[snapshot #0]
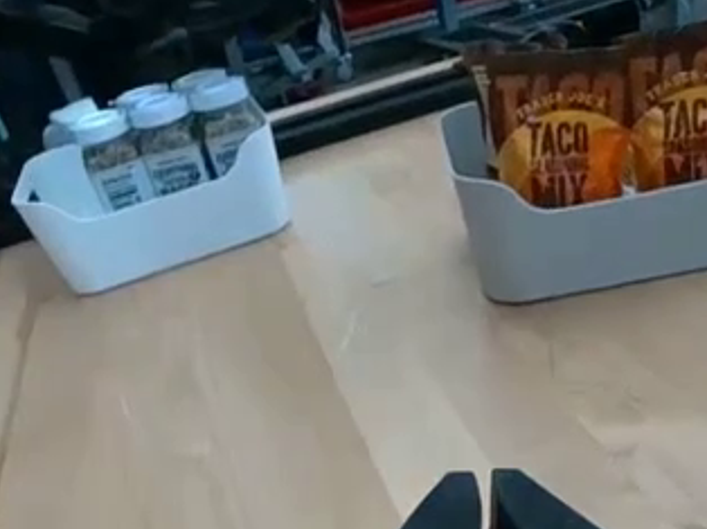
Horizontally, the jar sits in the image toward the left.
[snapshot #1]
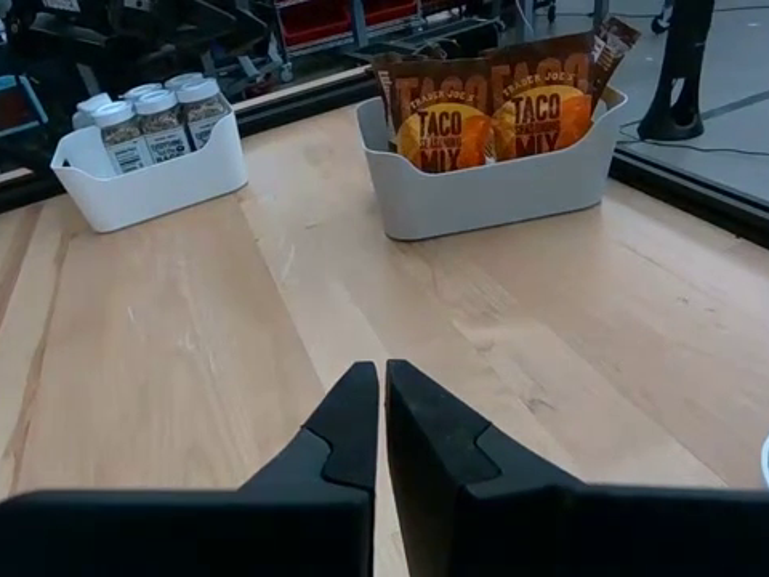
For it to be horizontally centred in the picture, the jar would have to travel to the right.
